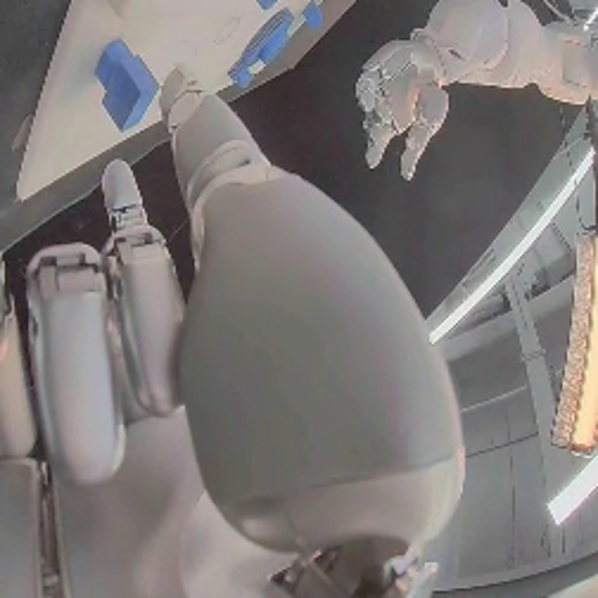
the small blue block @ (126, 81) observed depth (cm): 9.9
the surface at (188, 34) depth (cm): 14.6
the surface at (499, 179) depth estimate (cm): 130.5
lens-to-surface at (70, 129) distance (cm): 12.3
the surface at (3, 72)/the surface at (281, 20) closer to camera: surface at (3, 72)
the surface at (112, 46) or the surface at (20, 22) farther away: surface at (112, 46)
